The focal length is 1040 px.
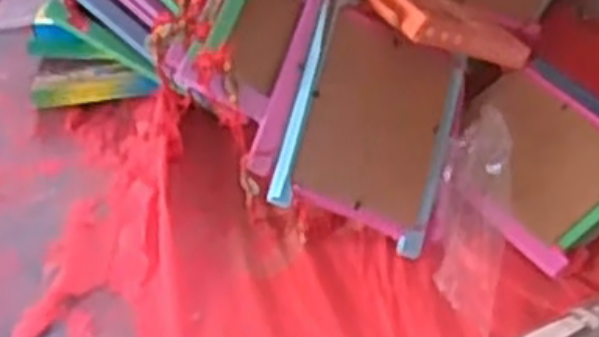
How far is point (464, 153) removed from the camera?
1.000 m

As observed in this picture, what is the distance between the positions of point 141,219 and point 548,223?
1.322 feet

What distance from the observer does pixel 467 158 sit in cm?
99.8

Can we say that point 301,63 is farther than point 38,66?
No

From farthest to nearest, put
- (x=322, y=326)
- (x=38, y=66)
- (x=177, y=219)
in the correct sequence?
1. (x=38, y=66)
2. (x=177, y=219)
3. (x=322, y=326)

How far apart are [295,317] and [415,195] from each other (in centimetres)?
16.2

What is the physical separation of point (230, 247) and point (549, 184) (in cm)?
31.4

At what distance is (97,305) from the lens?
996 mm

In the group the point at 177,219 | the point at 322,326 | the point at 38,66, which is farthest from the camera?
the point at 38,66

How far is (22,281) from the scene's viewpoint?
1.035 meters

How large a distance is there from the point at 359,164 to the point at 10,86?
477 millimetres

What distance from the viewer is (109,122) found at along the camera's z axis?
3.854ft

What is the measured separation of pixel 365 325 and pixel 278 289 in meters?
0.094

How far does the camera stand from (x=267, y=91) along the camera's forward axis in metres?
0.981

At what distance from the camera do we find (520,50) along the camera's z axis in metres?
1.058

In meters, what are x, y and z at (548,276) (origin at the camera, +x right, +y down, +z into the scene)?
(0.228, 0.099, 0.935)

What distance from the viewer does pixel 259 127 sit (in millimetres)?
968

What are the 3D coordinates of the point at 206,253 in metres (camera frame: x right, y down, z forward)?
(-0.089, 0.083, 1.012)

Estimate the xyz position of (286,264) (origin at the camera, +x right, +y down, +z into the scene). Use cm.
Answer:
(-1.3, 9.3, 100.2)

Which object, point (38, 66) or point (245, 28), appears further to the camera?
point (38, 66)

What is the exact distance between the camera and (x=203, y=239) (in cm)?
102.4

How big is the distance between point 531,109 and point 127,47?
0.436 meters
